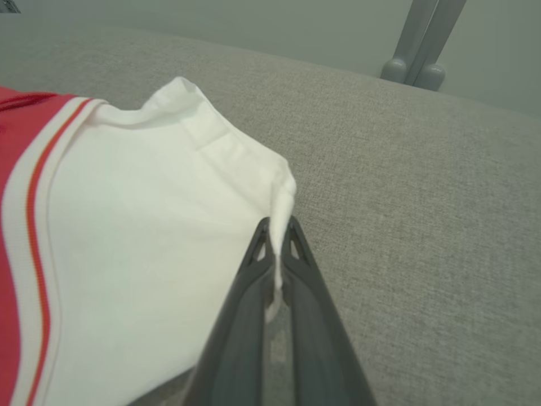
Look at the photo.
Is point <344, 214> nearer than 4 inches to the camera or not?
No.
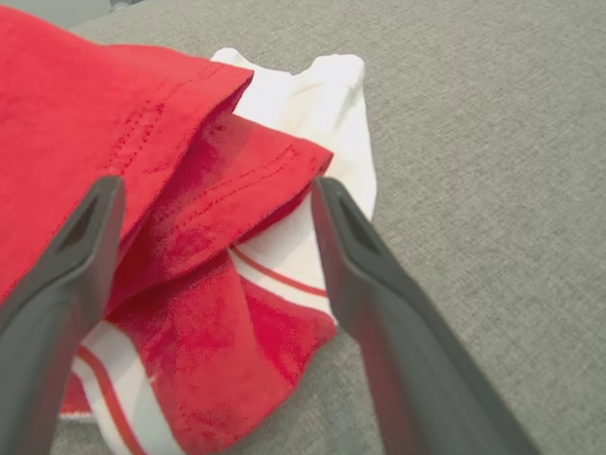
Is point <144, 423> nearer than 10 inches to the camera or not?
Yes.
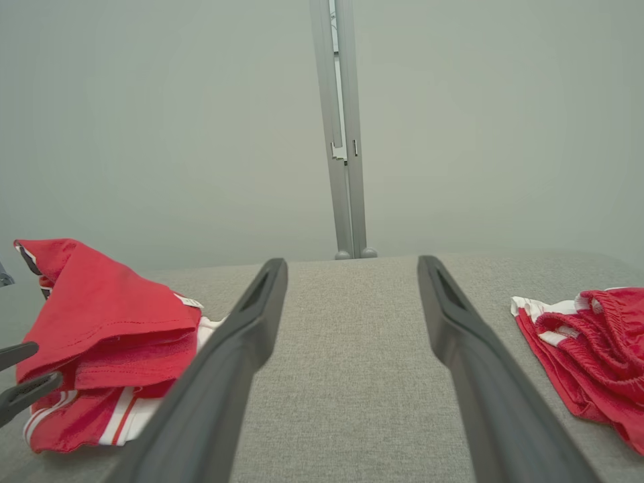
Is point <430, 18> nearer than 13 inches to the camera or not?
No.
